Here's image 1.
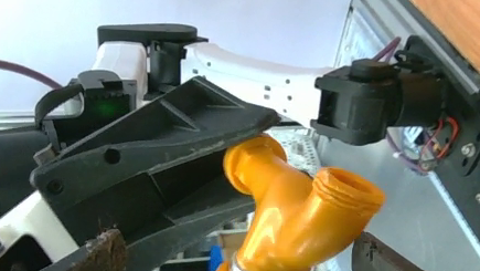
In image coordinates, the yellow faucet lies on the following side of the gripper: right.
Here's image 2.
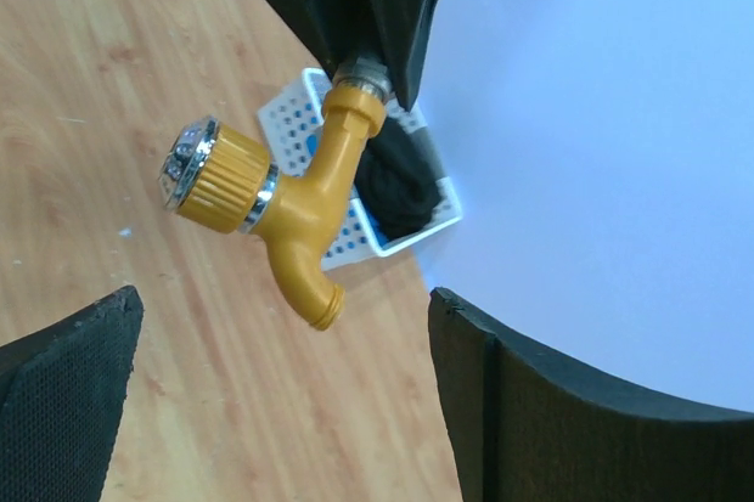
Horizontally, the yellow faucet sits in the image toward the left.
